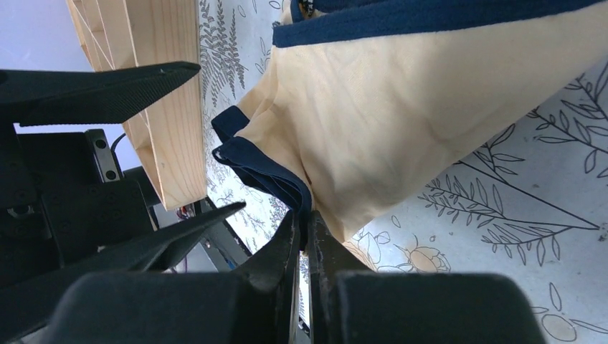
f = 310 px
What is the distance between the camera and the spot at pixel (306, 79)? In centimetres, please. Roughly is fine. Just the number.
13
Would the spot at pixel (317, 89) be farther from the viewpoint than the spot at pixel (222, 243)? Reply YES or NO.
NO
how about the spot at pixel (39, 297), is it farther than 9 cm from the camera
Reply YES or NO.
YES
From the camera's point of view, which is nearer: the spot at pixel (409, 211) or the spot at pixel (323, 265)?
spot at pixel (323, 265)
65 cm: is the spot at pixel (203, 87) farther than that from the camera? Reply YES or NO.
NO
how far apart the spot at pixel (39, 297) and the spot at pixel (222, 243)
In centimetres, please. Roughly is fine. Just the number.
26
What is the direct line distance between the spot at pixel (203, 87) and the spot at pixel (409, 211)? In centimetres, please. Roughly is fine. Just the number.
22
